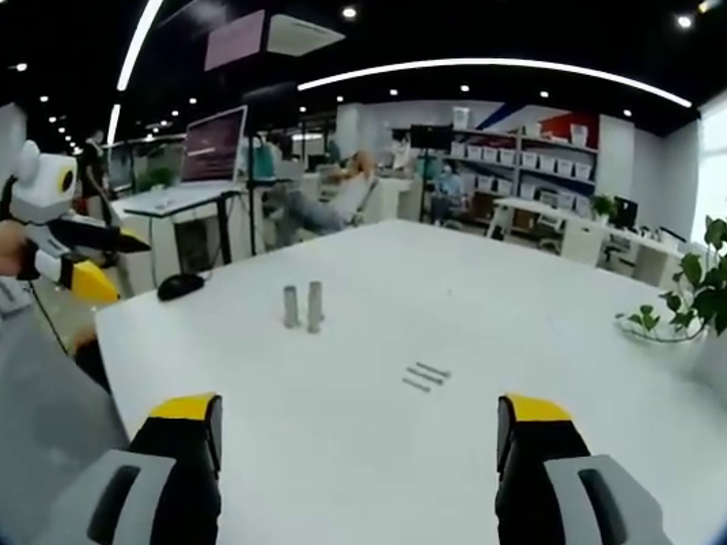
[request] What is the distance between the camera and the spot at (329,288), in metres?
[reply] Approx. 0.576 m
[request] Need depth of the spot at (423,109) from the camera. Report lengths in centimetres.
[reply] Approx. 511.3 cm
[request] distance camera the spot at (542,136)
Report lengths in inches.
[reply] Approx. 151.3 in
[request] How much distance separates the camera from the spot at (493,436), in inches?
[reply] Approx. 9.8 in
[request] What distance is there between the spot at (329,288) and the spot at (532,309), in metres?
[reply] Approx. 0.423 m
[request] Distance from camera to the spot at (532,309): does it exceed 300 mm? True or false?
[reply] True
